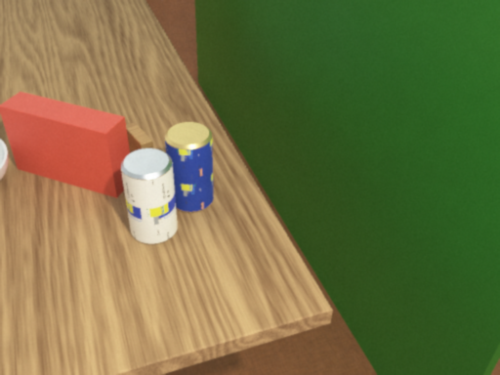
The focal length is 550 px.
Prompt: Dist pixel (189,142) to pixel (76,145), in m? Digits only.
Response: 0.18

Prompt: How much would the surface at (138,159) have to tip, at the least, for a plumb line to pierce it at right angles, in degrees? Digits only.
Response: 0

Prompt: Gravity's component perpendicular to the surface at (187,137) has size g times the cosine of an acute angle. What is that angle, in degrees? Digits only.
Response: 0

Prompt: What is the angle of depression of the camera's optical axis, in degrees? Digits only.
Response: 39

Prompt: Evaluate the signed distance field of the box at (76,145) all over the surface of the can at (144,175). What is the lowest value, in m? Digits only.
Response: 0.06

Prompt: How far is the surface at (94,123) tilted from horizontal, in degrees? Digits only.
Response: 0

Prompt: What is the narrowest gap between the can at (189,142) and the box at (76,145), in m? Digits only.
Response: 0.07

